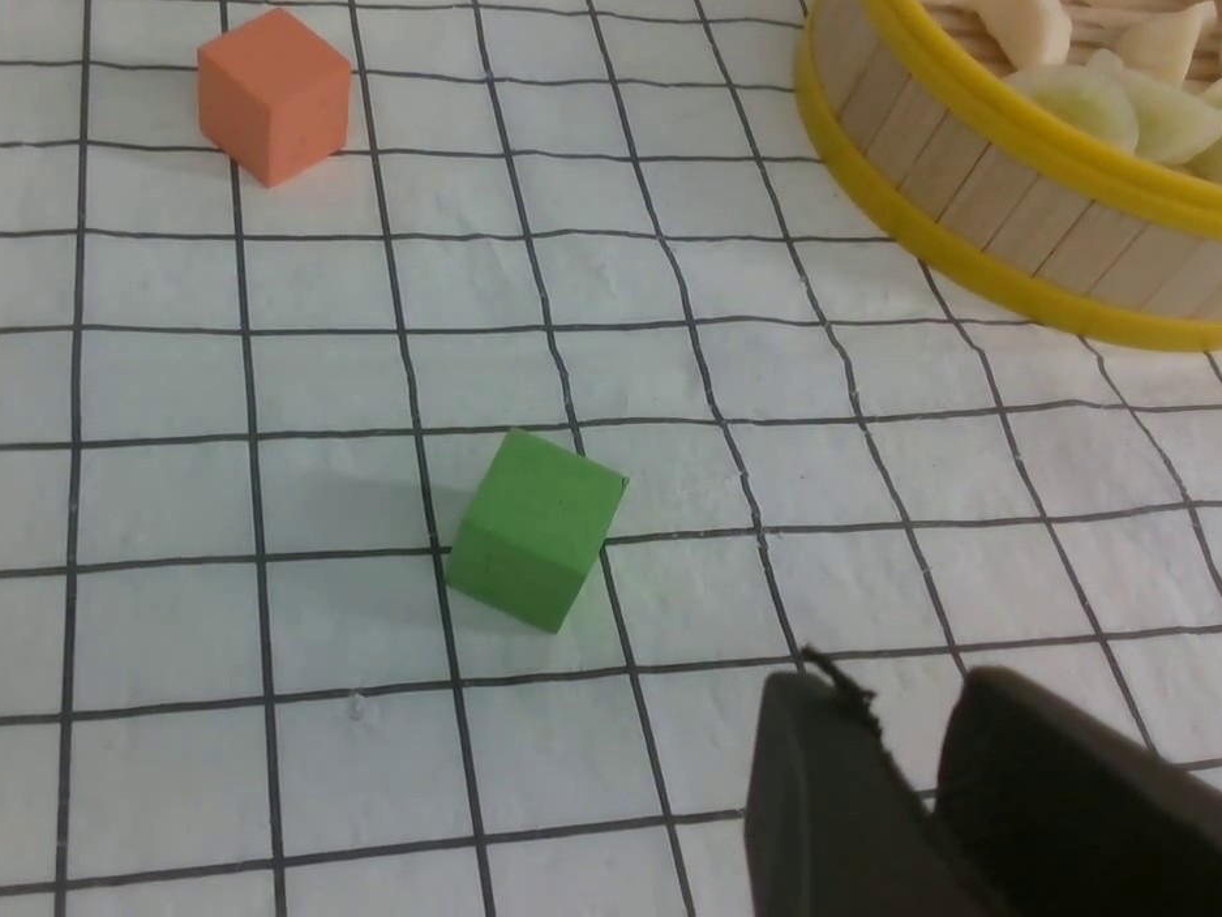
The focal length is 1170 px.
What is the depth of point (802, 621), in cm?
33.4
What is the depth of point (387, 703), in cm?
30.2
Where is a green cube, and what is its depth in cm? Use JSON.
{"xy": [544, 504], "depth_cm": 30.0}
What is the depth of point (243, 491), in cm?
33.1
